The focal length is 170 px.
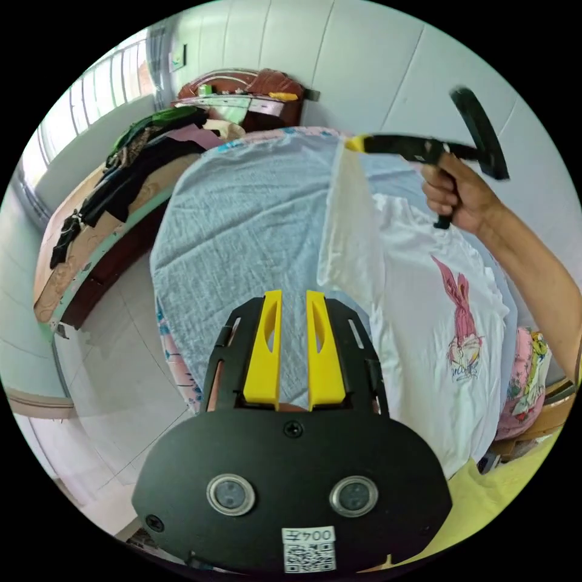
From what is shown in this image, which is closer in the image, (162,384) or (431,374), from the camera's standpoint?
(431,374)

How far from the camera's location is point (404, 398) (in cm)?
25.5

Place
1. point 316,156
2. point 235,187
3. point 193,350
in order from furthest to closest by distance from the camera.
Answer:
point 316,156 → point 235,187 → point 193,350

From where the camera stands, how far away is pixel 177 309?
0.262 m

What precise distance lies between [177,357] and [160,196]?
63.13 inches

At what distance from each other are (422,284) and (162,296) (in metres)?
0.580

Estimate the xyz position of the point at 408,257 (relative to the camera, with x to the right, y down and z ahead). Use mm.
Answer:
(304, -100, 382)

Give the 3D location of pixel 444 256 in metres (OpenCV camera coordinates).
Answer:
(0.493, -0.130, 0.418)

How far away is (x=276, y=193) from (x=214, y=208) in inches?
6.39

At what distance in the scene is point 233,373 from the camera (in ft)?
0.221

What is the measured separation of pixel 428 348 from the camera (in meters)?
0.298

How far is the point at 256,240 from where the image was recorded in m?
0.336

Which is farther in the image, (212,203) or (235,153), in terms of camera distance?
(235,153)

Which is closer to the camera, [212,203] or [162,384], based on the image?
[212,203]

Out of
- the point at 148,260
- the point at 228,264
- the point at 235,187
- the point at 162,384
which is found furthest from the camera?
the point at 148,260

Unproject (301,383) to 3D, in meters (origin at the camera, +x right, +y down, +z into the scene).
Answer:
(0.013, 0.139, 0.251)

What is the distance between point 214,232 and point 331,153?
0.585m

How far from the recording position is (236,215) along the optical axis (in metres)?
0.353

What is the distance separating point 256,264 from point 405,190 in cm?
69.4

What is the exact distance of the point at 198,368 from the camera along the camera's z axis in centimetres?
23.3

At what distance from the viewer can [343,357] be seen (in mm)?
76

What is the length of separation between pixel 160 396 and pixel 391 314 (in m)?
1.614

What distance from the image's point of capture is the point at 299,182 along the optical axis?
0.429 m
